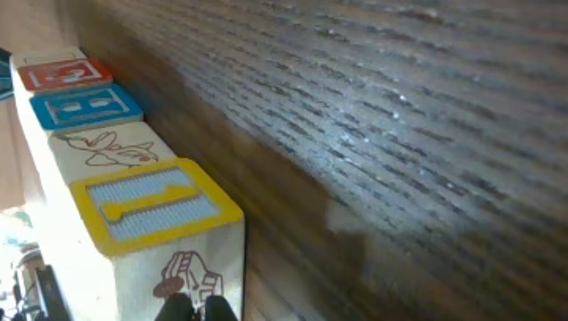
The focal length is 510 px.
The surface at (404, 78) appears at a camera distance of 6.2 cm.
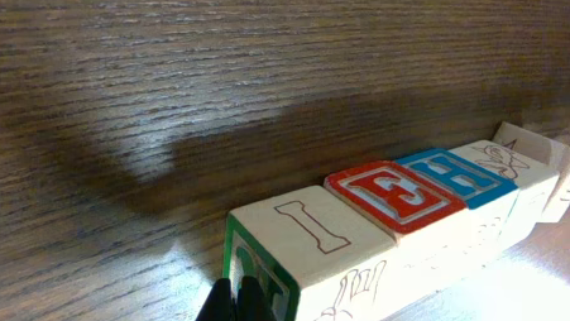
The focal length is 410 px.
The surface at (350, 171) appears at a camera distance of 12.6 cm.
